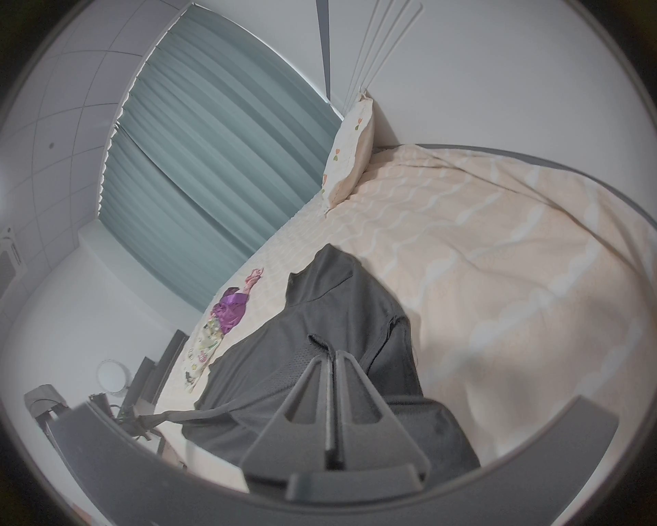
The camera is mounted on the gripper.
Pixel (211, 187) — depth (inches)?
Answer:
58.0 in
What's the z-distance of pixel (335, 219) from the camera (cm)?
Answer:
50.9 cm
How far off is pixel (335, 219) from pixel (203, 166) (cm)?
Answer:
167.4 cm
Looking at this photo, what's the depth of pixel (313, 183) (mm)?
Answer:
1505 mm
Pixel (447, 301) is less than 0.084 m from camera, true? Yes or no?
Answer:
no
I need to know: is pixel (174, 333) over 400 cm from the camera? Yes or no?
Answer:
no
